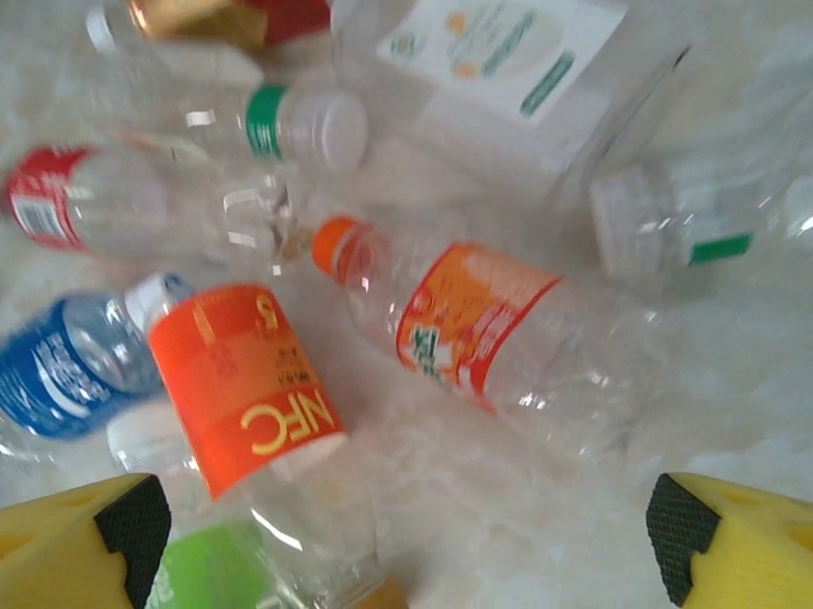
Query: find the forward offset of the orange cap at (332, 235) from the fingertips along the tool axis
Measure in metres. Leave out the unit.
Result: 0.151
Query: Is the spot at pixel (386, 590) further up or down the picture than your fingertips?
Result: down
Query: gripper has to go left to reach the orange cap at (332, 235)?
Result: yes
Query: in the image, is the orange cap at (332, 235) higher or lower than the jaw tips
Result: higher
